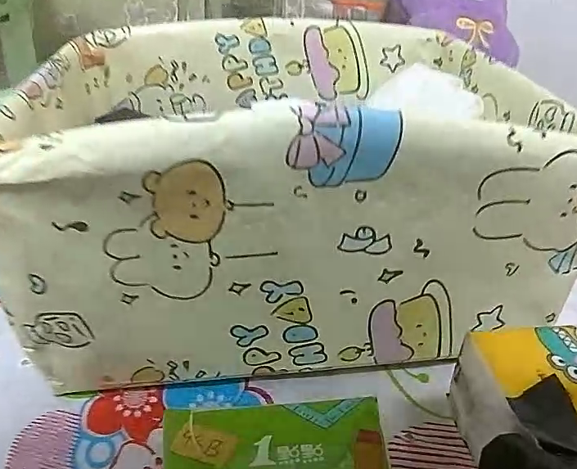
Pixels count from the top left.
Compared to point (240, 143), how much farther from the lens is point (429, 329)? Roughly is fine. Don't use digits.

Forty-nine millimetres.

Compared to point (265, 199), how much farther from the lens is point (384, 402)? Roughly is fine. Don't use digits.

Forty-three millimetres.

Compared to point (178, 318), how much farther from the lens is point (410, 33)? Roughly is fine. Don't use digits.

One hundred seven millimetres.

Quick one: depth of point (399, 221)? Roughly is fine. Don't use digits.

One hundred thirty-seven millimetres.

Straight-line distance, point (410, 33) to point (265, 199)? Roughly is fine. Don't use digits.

One hundred seventy-eight millimetres.

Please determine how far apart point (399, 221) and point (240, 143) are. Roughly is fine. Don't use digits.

Forty-nine millimetres.

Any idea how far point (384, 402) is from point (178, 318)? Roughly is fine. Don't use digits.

Seventy-eight millimetres.

